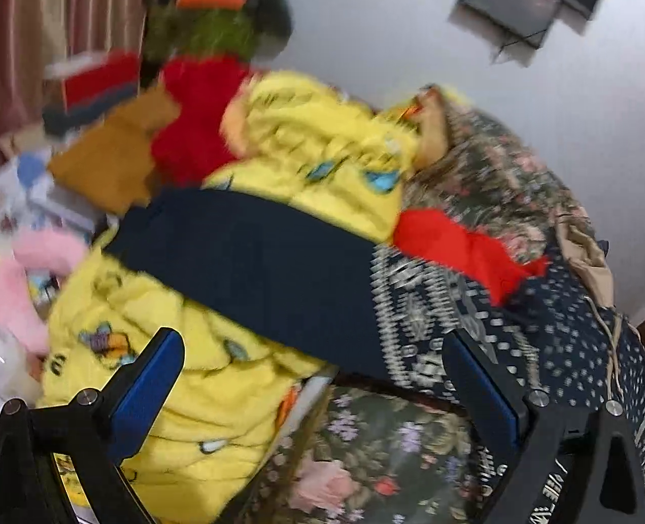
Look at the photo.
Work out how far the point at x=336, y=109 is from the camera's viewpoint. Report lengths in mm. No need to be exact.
387 millimeters.
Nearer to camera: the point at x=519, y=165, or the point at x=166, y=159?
The point at x=166, y=159 is in front.
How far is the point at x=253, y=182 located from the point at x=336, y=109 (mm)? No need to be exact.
Roughly 172 millimeters in a straight line.
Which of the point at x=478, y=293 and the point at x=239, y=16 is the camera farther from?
The point at x=239, y=16 is the more distant one.
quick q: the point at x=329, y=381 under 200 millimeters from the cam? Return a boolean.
false
